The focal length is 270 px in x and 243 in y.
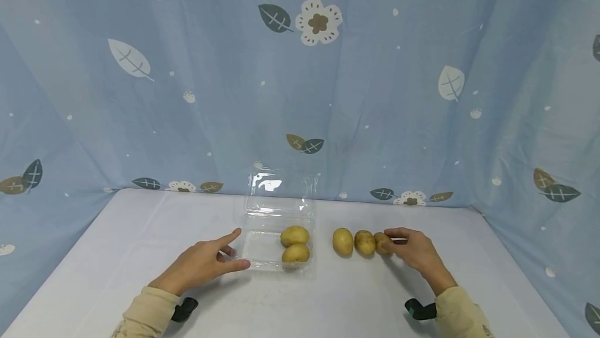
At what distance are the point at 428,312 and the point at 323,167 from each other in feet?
1.256

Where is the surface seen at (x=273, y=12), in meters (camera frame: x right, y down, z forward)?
(-0.046, -0.300, 0.462)

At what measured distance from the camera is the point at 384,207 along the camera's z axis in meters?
0.770

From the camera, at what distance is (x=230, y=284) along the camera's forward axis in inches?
21.29

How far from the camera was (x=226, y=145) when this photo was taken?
63.0 centimetres

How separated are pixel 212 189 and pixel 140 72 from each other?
0.349 metres

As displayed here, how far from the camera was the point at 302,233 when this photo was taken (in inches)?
24.05

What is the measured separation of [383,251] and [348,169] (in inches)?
8.92

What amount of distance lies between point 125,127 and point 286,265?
0.471 meters

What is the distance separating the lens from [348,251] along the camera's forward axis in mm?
616

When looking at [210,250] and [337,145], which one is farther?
[337,145]

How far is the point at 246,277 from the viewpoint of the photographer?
1.815 ft

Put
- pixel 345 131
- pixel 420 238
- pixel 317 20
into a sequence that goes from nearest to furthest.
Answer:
pixel 317 20 → pixel 420 238 → pixel 345 131

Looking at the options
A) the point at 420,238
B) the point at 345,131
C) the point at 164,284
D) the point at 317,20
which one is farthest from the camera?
the point at 345,131

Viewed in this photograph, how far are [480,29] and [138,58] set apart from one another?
2.059 feet

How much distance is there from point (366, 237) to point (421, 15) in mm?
498

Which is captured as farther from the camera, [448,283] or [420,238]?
[420,238]

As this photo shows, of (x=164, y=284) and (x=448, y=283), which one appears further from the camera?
(x=448, y=283)

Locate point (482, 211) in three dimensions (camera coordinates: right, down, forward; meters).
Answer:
(0.514, 0.133, 0.772)

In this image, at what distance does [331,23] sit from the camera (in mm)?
466

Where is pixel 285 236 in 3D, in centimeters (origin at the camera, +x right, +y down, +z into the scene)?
(-3.2, 16.8, 61.6)

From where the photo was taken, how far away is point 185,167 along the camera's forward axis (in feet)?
2.191

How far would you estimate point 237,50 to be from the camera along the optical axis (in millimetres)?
497
